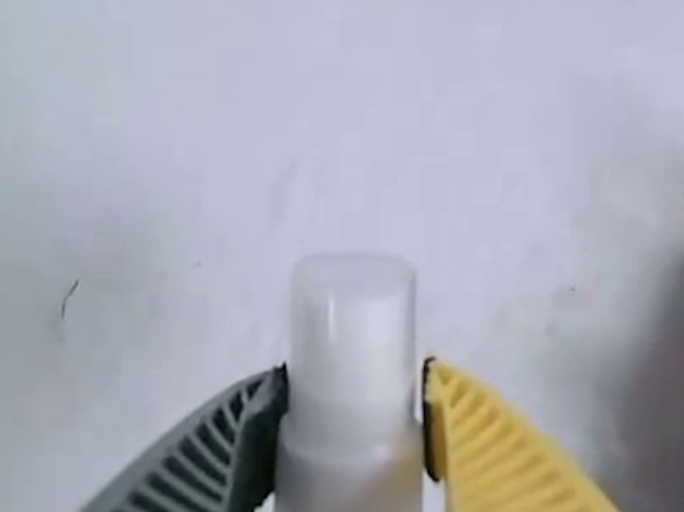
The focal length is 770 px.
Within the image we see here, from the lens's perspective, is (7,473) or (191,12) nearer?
(7,473)

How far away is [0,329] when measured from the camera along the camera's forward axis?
10.61 inches

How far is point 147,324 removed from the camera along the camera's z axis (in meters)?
0.272

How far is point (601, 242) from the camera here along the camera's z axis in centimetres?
29.0

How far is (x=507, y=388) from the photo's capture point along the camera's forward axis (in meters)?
0.268

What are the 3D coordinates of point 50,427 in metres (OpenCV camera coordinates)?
(-0.095, 0.056, 0.257)

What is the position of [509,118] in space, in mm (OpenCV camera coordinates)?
(69, -56, 311)

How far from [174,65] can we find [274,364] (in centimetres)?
13.2

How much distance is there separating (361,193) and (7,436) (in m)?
0.148

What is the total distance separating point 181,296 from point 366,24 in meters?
0.141

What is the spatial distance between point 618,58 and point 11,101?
24.9cm

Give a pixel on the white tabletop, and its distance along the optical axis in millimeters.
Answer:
(79, 85), 309 millimeters

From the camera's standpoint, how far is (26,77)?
0.310m

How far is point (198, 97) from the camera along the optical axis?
1.014 ft

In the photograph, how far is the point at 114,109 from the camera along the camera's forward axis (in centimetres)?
30.5

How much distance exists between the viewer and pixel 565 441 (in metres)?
0.261
